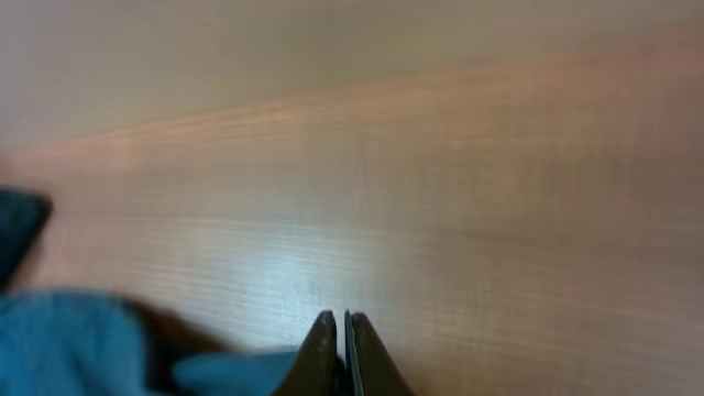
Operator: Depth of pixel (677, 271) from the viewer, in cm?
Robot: 13.8
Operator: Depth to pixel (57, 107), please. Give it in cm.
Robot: 34.5
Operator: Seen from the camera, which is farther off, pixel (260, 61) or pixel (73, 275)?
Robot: pixel (73, 275)
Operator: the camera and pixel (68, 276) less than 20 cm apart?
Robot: No.
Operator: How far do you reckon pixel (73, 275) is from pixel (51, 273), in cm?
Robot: 3.9
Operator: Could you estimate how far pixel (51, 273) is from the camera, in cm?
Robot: 34.0
